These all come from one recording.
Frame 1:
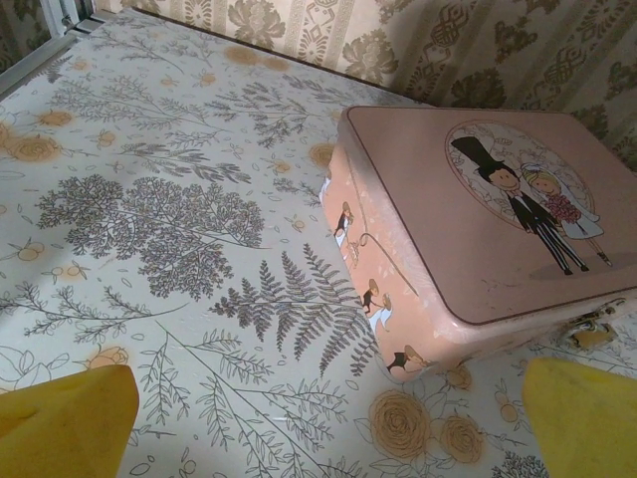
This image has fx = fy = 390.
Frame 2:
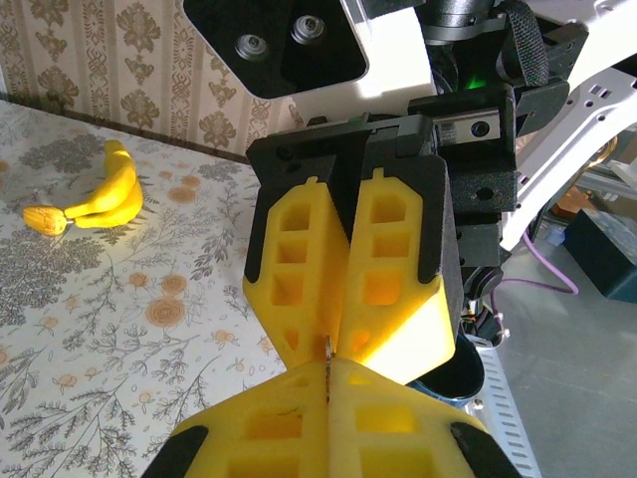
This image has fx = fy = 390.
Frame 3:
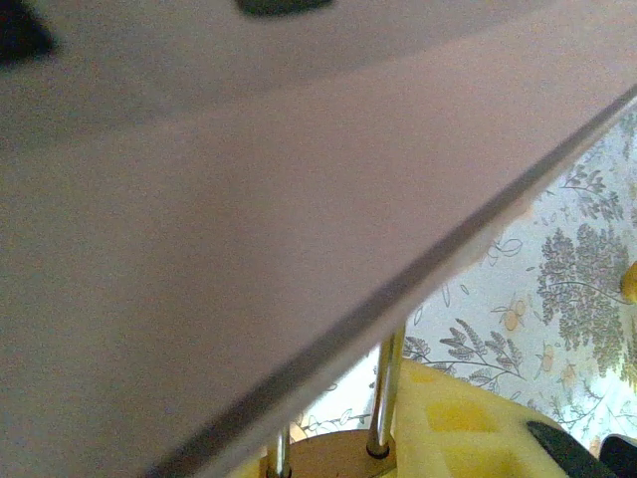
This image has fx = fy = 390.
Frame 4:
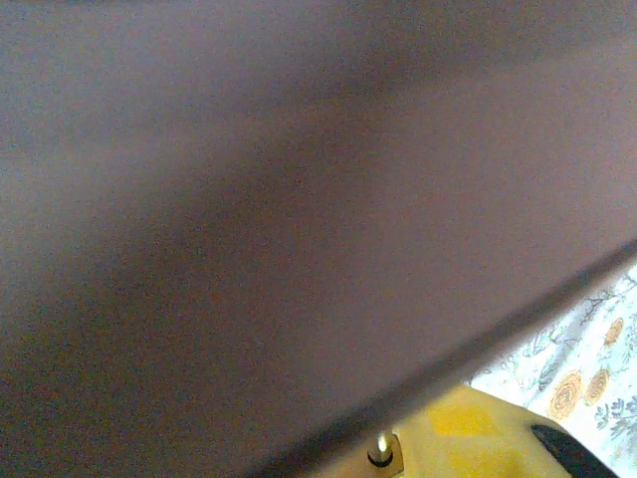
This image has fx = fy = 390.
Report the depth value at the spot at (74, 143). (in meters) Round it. 0.08 m
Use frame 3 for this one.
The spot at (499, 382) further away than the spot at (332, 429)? Yes
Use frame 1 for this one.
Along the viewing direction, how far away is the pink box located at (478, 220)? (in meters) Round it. 0.24 m
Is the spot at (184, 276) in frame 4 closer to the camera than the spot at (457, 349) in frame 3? Yes
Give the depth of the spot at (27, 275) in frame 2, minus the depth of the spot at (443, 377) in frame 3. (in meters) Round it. 0.32 m
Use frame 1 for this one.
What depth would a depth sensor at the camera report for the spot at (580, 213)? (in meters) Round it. 0.27 m
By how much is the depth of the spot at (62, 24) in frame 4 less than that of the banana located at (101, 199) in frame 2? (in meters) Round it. 0.38 m
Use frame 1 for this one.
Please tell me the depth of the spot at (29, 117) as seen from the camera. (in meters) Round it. 0.31 m
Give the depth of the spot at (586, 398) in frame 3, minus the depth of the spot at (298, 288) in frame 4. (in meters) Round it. 0.13 m
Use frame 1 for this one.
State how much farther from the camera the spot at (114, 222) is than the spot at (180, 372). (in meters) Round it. 0.05 m
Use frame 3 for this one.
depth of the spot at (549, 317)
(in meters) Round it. 0.22 m
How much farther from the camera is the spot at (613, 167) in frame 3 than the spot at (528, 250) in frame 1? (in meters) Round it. 0.06 m
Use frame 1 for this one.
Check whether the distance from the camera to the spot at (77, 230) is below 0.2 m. No
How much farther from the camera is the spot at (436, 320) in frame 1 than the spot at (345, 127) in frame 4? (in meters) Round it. 0.09 m
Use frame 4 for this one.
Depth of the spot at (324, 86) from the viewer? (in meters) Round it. 0.10 m
